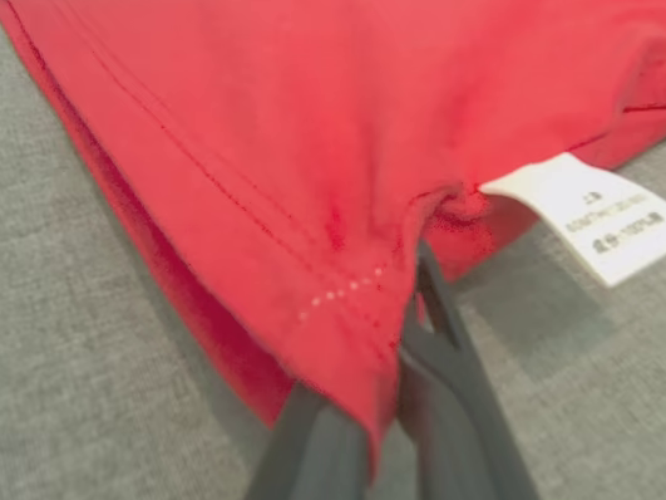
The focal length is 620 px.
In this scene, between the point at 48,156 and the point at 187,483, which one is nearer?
the point at 187,483

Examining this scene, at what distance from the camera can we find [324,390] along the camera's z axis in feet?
0.241

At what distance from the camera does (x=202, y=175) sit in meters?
0.124

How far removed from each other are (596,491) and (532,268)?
0.048 meters

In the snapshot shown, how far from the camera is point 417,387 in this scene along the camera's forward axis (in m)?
0.076

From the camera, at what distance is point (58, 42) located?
6.50 inches

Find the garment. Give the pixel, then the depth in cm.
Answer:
(345,79), 14.6 cm

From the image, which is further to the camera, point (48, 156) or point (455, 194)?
point (48, 156)

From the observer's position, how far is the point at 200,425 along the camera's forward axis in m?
0.104

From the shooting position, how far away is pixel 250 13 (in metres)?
0.171

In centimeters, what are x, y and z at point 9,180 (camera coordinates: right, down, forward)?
(-7.1, -1.5, 13.6)

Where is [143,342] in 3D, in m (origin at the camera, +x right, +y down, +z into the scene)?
(-0.034, 0.017, 0.113)

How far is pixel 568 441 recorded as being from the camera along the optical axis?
10.9 centimetres

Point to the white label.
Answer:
(590, 219)

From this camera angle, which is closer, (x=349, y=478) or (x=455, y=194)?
(x=349, y=478)

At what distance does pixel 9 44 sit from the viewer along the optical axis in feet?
0.578

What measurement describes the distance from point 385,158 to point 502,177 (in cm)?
2.5

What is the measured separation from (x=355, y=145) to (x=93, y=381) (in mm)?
68

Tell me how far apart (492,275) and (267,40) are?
0.279ft
